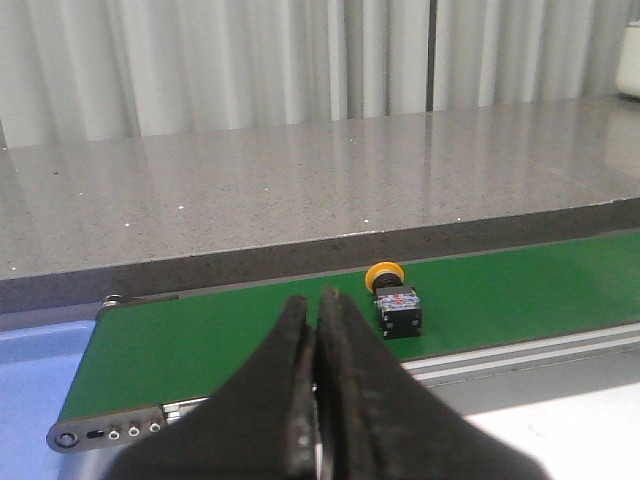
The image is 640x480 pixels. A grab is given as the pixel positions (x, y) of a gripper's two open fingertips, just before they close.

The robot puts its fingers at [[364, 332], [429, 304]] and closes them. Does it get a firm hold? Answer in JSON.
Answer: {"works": true}

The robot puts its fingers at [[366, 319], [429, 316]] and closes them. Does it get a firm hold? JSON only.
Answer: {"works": true}

